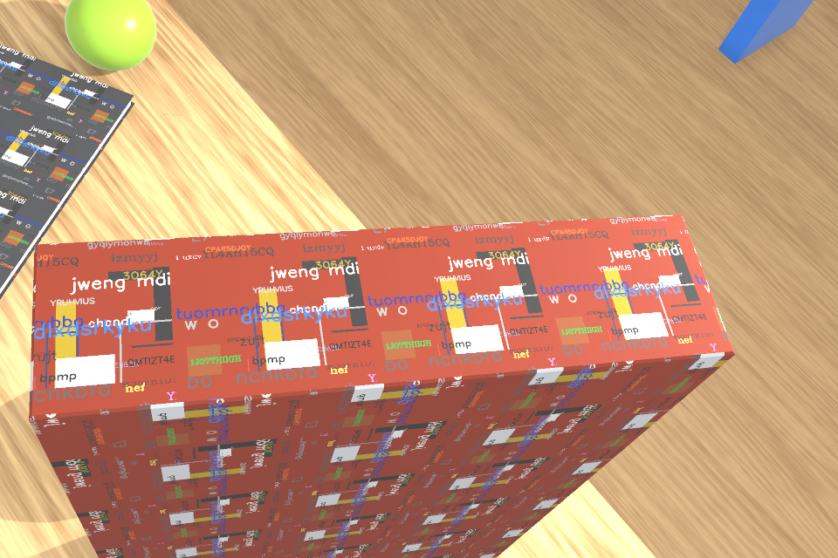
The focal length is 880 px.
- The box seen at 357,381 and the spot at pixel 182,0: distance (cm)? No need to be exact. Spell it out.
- one hundred eighty-nine centimetres
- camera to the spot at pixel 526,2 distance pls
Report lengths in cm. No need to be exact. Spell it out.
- two hundred fifteen centimetres
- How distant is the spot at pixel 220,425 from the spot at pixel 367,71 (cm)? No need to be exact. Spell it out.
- one hundred seventy-seven centimetres
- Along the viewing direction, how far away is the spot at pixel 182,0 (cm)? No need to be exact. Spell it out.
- one hundred ninety-four centimetres
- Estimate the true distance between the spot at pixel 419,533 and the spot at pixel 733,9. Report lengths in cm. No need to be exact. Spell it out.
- two hundred twenty-two centimetres
